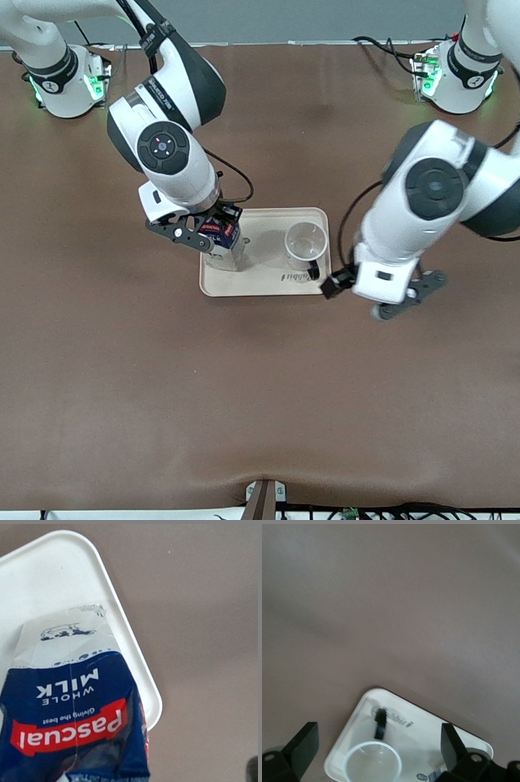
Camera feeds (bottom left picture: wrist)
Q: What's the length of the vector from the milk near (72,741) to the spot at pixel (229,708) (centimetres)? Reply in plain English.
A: I'd say 27.0 cm.
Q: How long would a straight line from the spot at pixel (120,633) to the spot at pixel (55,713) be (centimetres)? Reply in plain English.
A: Estimated: 18.7 cm.
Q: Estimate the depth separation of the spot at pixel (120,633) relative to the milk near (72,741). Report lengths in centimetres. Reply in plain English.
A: Depth difference is 19.1 cm.
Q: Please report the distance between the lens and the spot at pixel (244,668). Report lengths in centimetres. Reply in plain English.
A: Close to 33.9 cm.
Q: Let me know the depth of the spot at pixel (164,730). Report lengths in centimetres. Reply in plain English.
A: That's 35.0 cm.
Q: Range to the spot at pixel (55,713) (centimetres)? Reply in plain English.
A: Close to 12.7 cm.
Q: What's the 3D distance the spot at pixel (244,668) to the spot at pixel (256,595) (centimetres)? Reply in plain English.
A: Estimated: 7.6 cm.
